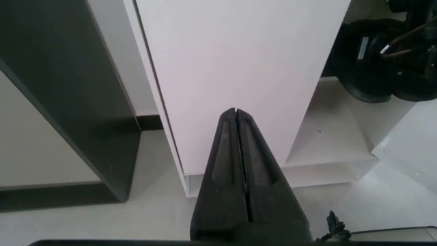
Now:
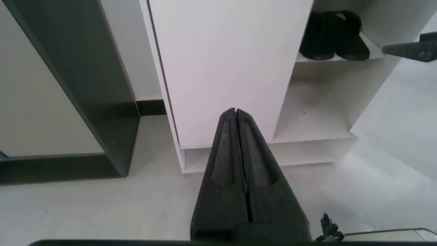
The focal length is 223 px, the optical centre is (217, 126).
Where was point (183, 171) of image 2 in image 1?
[187, 195]
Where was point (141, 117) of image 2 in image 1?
[142, 132]
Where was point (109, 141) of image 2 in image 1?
[106, 167]
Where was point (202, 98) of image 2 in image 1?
[207, 125]
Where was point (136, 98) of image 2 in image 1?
[136, 113]
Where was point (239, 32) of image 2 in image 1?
[251, 56]
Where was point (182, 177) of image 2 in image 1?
[186, 201]
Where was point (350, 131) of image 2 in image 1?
[372, 152]
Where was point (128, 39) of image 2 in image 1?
[125, 52]
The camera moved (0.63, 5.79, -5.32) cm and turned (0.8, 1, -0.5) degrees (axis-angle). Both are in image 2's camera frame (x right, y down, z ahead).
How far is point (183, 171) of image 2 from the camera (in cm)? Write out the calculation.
In image 1: (187, 195)
Lens distortion: small
Corrected for the turn = (187, 195) rotated by (-0.8, -1, 0.5) degrees = (182, 198)
Shift in y = 198 − 171 = 27 px
Pixels from centre = 198 − 126 = 72 px
Depth = (focal length × move down − pixels from centre × move ahead) / shift = (223 × 5.79 − 72 × (-5.32)) / 27 = (1291.17 − (-383.04)) / 27 = 1674.21 / 27 = 62.0 cm
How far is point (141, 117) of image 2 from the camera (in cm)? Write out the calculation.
In image 1: (142, 132)
Lens distortion: small
Corrected for the turn = (142, 132) rotated by (-0.8, -1, 0.5) degrees = (138, 134)
Shift in y = 134 − 117 = 17 px
Pixels from centre = 134 − 126 = 8 px
Depth = (focal length × move down − pixels from centre × move ahead) / shift = (223 × 5.79 − 8 × (-5.32)) / 17 = (1291.17 − (-42.56)) / 17 = 1333.73 / 17 = 78.5 cm
